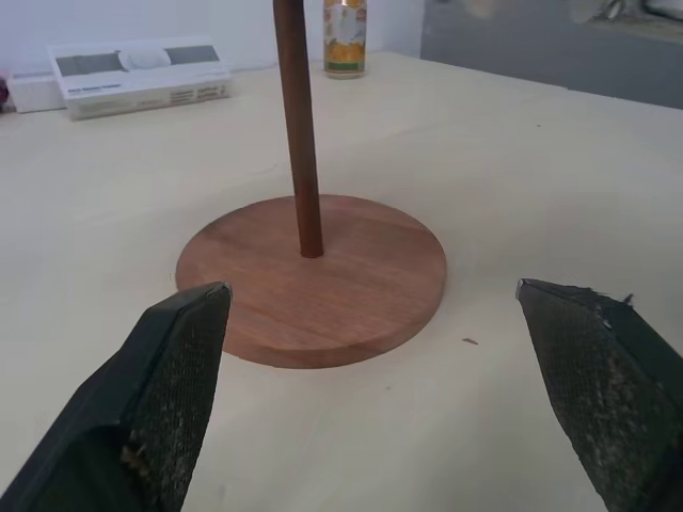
Tell me the distance from the camera to the point at <353, 351>. Report lengths in inches.
6.8 in.
Tell me the distance from the viewpoint to the point at <335, 454>. Report lengths in inches.
5.6 in.
Tell me: the point at <614, 386> or the point at <541, 315>, which is nearer the camera?
The point at <614, 386>.
Based on this photo, what's the distance between the point at <327, 395> and the point at <614, 386>? Report lengths in inches.
4.4 in.
What's the z-distance of the point at <127, 98> from the camera? Report lengths in inches.
18.9 in.
From where this photo was taken, how far away is the point at <327, 395>? Report lengths in inches.
6.4 in.
How far does the camera sit from the point at <307, 105>? Report lengths in inches.
7.1 in.
